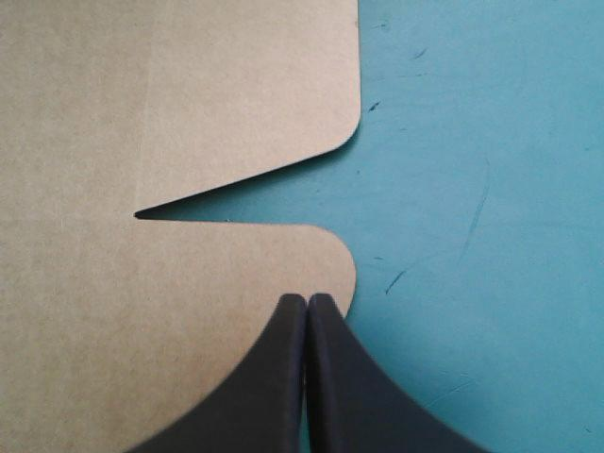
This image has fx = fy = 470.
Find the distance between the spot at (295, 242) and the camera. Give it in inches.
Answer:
The spot at (295, 242) sits about 7.7 inches away.
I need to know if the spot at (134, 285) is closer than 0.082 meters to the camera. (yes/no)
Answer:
No.
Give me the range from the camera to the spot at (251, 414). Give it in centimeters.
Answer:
Looks like 6.8 centimeters.
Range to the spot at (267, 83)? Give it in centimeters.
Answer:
I'd estimate 21.6 centimeters.
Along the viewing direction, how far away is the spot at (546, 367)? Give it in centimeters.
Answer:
Depth: 17.4 centimeters.
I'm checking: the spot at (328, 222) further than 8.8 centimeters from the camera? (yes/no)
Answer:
Yes.
